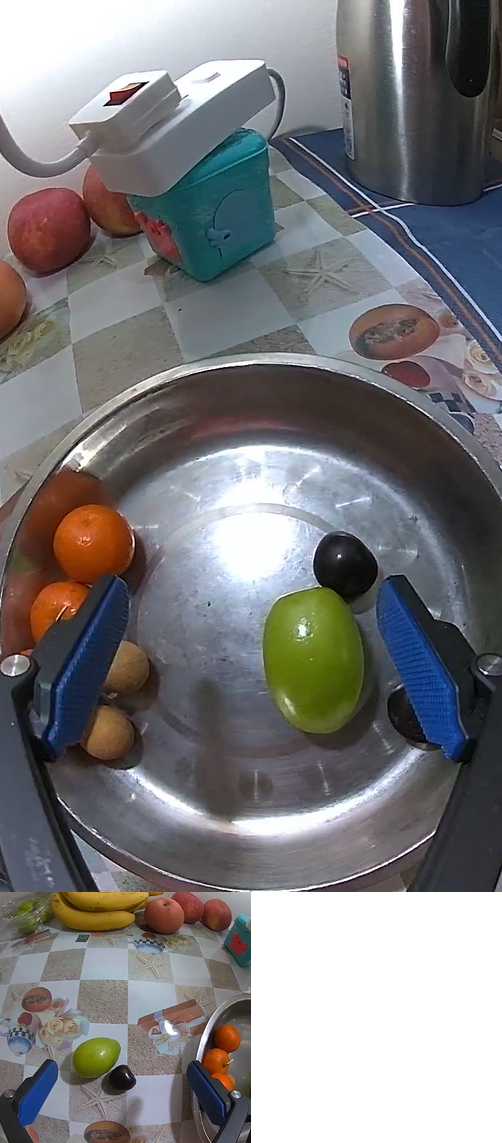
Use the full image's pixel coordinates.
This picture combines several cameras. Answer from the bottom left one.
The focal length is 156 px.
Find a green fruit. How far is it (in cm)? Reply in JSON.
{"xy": [95, 1056], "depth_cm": 14.4}
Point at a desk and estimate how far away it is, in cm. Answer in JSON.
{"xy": [105, 968], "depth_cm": 21.8}
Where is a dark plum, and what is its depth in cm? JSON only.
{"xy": [122, 1077], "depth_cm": 14.9}
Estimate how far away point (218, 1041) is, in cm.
16.5
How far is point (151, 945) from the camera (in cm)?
23.8
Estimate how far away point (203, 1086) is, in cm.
8.2
